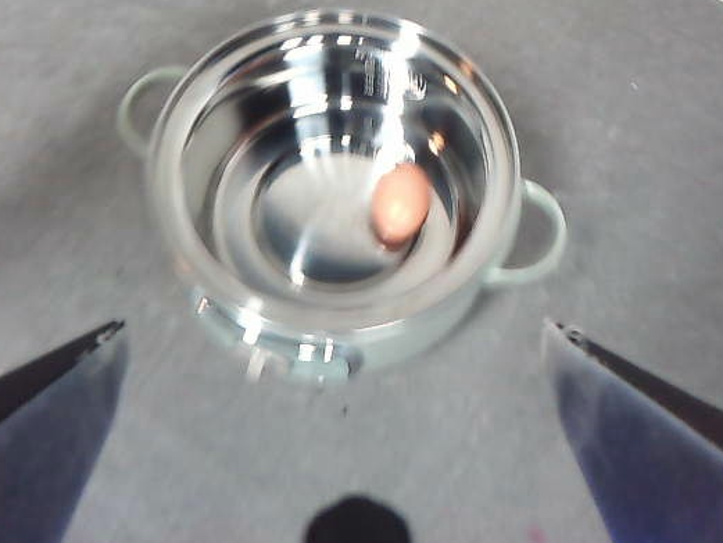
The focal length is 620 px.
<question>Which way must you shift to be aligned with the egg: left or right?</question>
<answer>right</answer>
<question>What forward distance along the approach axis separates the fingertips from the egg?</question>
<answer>32.6 centimeters</answer>
